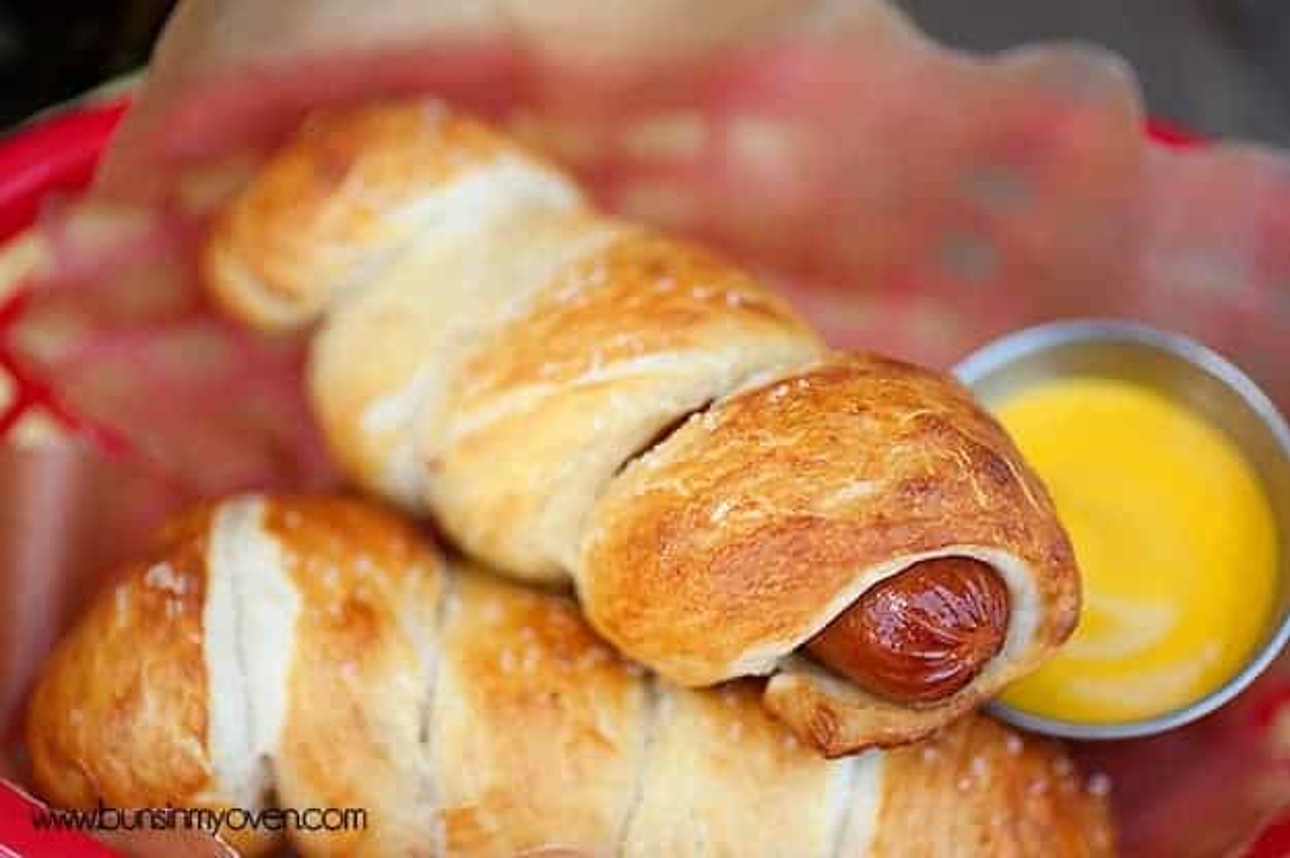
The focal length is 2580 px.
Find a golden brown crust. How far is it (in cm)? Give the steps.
Location: (618, 394)
Endpoints: (240, 196), (1045, 654)
Apparent span = sqrt((1045 - 240)^2 + (654 - 196)^2) = 926 px
Physical span: about 12.3 cm
Distance from the camera = focal length * physical span / apparent span = 2580 * 12.3 / 926 = 34.3 cm
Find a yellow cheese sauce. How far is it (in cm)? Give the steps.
Location: (1146, 547)
Endpoints: (1121, 382), (1167, 708)
Apparent span = sqrt((1167 - 1121)^2 + (708 - 382)^2) = 329 px
Physical span: about 4.7 cm
Distance from the camera = focal length * physical span / apparent span = 2580 * 4.7 / 329 = 36.9 cm
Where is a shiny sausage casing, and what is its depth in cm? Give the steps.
Location: (919, 632)
Endpoints: (826, 665), (1006, 597)
Apparent span = sqrt((1006 - 826)^2 + (665 - 597)^2) = 192 px
Physical span: about 2.4 cm
Distance from the camera = focal length * physical span / apparent span = 2580 * 2.4 / 192 = 32.2 cm
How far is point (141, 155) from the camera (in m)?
0.393
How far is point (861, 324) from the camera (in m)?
0.413
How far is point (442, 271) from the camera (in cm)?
36.8
